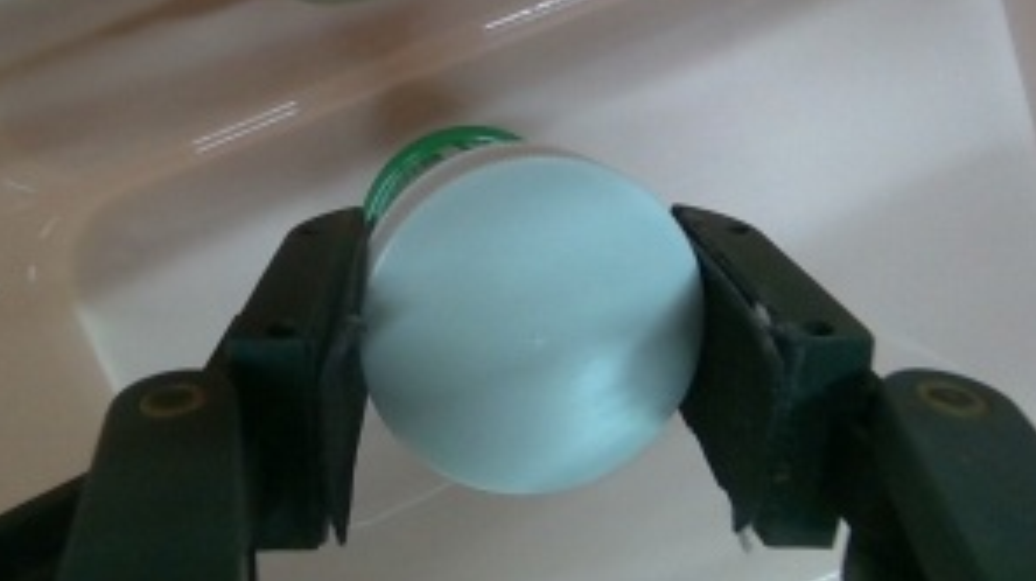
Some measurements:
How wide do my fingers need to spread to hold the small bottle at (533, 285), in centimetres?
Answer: About 3.9 centimetres
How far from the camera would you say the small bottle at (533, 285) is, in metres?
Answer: About 0.087 metres
